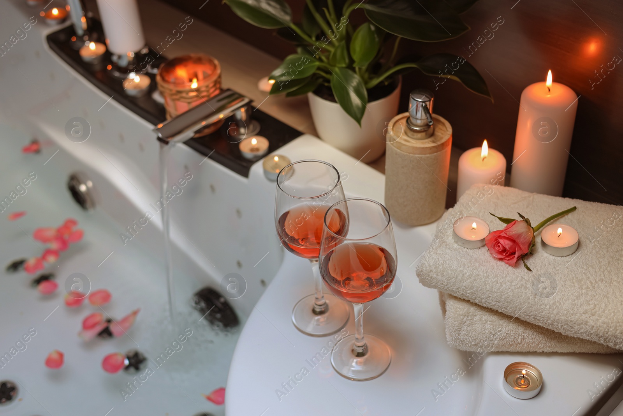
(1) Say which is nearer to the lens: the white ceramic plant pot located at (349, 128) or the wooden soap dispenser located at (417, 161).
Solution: wooden soap dispenser
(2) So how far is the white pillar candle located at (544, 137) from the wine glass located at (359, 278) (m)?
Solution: 0.313
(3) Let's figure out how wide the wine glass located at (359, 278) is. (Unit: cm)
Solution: 7.3
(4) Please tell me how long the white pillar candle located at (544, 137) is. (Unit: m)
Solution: 0.148
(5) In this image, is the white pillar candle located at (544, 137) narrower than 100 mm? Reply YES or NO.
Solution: YES
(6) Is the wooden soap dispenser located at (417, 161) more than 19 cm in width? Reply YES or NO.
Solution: NO
